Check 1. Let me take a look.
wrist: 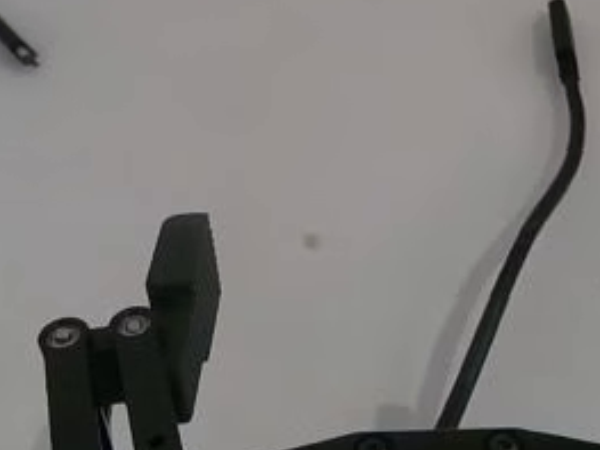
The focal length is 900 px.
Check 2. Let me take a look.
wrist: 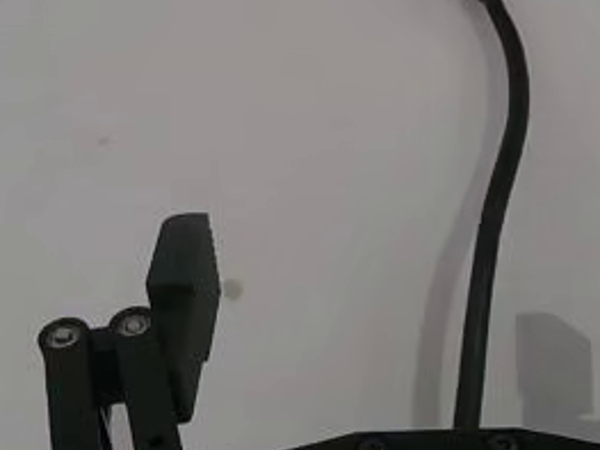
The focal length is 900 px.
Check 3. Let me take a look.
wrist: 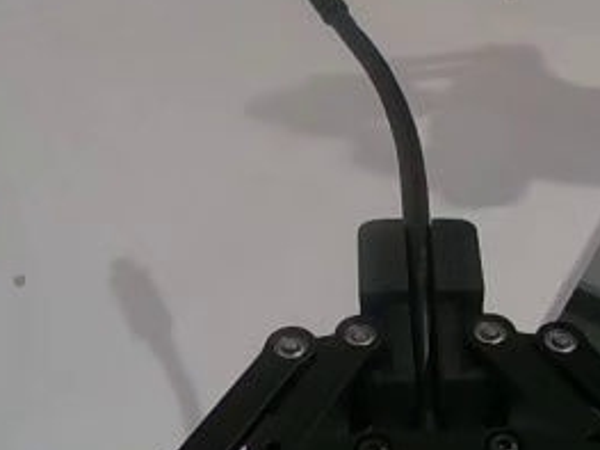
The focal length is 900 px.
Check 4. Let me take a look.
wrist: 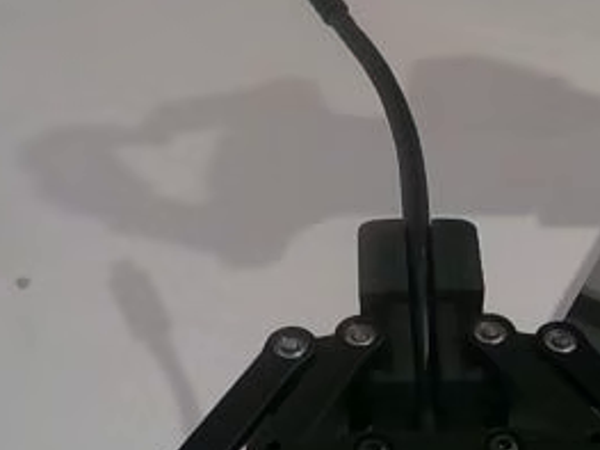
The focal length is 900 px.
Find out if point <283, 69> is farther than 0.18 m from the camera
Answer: Yes
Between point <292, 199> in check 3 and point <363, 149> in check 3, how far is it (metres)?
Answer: 0.038 m
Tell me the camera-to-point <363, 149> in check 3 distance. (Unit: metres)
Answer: 0.371 m
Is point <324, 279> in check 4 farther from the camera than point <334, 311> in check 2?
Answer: Yes
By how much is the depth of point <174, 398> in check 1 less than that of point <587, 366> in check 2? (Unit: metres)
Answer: 0.080 m
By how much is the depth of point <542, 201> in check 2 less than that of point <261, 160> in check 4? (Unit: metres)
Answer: 0.125 m
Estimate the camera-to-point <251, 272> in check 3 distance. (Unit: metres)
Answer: 0.334 m
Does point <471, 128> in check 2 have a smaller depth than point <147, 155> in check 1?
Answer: Yes
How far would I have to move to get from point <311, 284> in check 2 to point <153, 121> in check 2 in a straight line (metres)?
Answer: 0.088 m
